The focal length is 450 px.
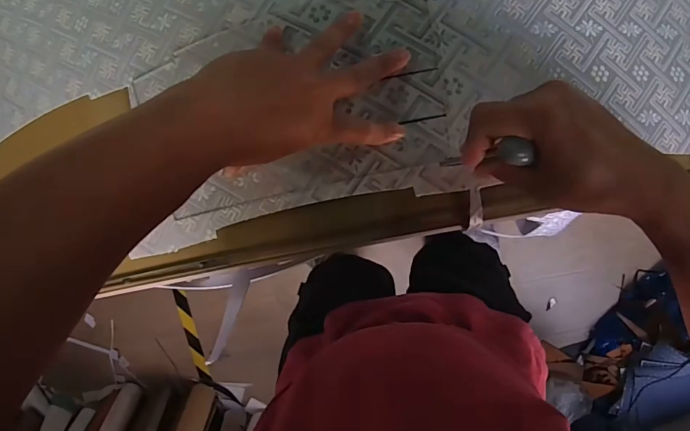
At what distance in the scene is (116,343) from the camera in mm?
1501

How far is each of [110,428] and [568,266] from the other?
1.654m

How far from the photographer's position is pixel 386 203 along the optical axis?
380mm

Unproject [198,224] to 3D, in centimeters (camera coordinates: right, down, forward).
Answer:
(-13.4, 0.7, 39.3)

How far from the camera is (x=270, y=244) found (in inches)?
15.85

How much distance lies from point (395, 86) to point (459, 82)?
0.054m

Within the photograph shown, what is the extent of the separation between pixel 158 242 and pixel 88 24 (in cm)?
24.1

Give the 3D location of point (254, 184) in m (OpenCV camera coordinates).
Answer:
(-0.078, -0.028, 0.383)

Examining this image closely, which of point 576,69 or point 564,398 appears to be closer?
point 576,69

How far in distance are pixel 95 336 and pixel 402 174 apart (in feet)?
5.252

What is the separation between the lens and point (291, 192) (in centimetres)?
38.2

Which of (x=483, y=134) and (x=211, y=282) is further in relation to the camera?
(x=211, y=282)

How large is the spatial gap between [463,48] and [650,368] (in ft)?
4.046

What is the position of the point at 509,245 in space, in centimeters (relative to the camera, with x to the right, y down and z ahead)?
(48.5, 8.1, 125.4)

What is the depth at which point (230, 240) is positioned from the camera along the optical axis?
0.399m

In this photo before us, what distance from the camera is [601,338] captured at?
1.250 metres

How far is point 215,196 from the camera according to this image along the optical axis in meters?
0.386

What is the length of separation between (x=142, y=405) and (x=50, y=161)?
1.560 meters

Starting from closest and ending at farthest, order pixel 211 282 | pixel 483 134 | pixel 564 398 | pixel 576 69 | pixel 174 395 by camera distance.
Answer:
1. pixel 483 134
2. pixel 576 69
3. pixel 211 282
4. pixel 564 398
5. pixel 174 395

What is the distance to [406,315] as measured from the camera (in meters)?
0.471

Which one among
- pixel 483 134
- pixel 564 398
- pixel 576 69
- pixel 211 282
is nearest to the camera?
pixel 483 134

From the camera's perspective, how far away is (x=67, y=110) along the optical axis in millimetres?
389
